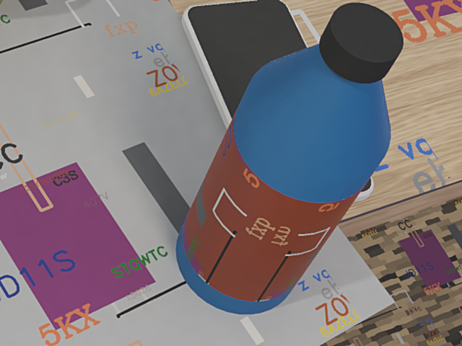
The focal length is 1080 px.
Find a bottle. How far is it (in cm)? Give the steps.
Pixel: (291, 163)
Endpoints: (234, 115), (355, 197)
Apparent size = sqrt((355 - 234)^2 + (197 - 115)^2) = 146 px
Actual size ≈ 6.3 cm
Distance from the camera = focal length * actual size / apparent size = 1080 * 6.3 / 146 = 46.6 cm
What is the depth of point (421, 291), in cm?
159.9
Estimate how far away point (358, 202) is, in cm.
59.7
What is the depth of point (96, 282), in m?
0.53
